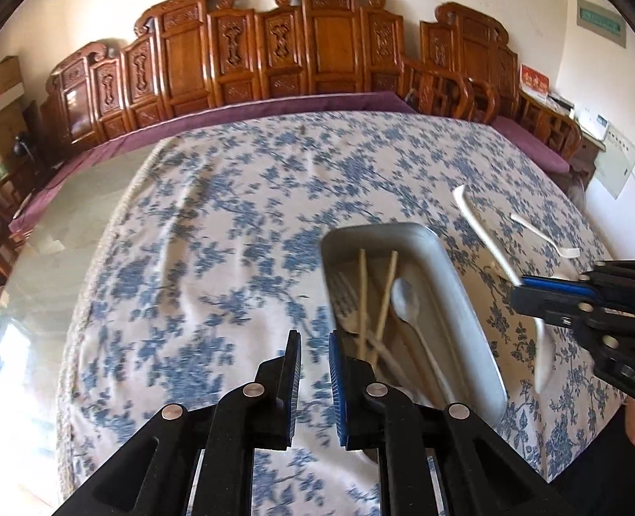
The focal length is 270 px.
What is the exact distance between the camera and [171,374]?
21.0 cm

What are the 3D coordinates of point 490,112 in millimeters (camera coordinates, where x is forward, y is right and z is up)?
(691, 609, 524)

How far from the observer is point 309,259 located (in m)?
0.30

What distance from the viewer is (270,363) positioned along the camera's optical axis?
3.85 inches

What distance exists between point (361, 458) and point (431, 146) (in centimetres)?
55.9

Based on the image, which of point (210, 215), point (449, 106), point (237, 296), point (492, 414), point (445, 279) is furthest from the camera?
point (449, 106)

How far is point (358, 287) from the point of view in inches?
10.61

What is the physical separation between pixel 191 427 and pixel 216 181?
415mm

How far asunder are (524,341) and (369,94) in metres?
1.22

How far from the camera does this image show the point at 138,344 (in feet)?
0.75

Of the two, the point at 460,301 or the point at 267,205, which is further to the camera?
the point at 267,205

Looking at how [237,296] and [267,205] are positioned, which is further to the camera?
[267,205]

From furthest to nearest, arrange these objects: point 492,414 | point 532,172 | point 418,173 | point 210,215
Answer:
point 532,172, point 418,173, point 210,215, point 492,414

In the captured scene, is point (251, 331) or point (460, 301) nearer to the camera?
point (460, 301)

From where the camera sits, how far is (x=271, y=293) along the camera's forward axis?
27.1 centimetres

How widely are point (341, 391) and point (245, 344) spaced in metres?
0.18

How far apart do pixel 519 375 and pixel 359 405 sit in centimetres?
24.7

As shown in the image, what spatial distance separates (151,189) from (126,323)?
27.7 centimetres

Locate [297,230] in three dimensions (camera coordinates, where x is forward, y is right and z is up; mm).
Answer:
(329, -25, 34)

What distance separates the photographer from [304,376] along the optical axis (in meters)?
0.21

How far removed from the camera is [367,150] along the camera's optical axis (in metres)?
0.47

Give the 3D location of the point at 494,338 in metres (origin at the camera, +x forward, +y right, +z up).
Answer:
(0.230, 0.190, -0.083)

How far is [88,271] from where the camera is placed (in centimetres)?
29.2
